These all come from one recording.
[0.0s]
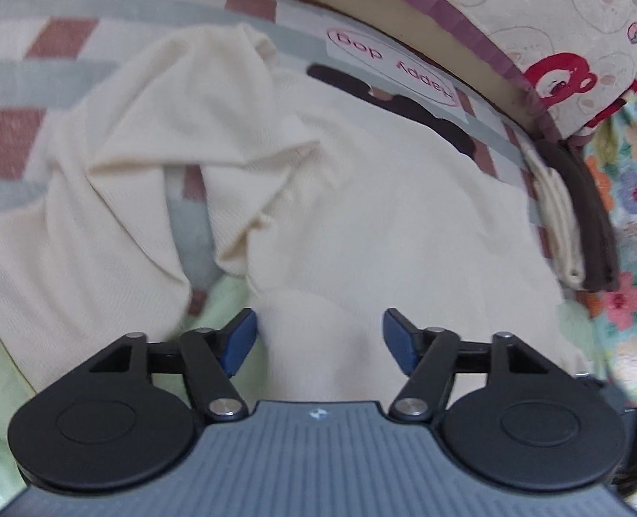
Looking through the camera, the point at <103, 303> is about 15.6 centimetres away.
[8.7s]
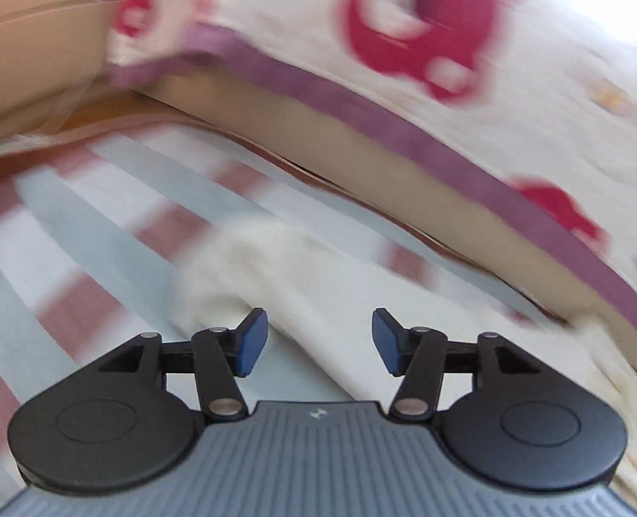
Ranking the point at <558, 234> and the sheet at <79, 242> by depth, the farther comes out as the point at <558, 234>.
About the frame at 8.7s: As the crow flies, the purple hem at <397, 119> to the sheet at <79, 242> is 38.7 centimetres.
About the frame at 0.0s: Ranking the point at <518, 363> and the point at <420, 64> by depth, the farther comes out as the point at <420, 64>.
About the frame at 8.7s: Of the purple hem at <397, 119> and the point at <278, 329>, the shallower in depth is the point at <278, 329>.
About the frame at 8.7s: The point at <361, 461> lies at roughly 4.8 centimetres from the camera.
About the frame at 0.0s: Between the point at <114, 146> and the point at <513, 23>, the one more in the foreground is the point at <114, 146>.
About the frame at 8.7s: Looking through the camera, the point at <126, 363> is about 7.8 centimetres away.
